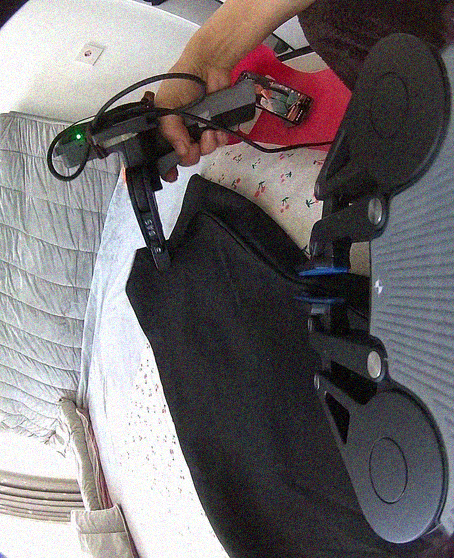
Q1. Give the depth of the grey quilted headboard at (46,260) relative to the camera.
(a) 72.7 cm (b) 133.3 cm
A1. a

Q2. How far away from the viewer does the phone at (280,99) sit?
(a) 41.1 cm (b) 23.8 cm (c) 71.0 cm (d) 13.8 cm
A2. a

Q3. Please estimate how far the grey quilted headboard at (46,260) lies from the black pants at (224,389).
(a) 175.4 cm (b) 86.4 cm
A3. b

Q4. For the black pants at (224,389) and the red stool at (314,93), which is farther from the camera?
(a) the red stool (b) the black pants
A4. a

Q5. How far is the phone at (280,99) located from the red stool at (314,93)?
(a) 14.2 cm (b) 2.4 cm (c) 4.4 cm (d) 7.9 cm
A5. d

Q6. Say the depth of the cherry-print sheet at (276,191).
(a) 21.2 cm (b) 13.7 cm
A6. a

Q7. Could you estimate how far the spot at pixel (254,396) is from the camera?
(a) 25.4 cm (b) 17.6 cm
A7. b

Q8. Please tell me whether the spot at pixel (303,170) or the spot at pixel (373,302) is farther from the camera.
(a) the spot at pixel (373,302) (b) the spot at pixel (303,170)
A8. b

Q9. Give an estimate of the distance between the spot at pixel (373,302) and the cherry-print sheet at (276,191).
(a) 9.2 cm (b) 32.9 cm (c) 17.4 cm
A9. c

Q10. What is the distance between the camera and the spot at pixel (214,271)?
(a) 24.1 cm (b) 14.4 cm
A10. a

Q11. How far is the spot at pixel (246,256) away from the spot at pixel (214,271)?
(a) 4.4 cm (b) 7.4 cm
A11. a

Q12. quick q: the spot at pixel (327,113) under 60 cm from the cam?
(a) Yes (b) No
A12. a

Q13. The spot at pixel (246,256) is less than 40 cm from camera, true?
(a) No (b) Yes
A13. b

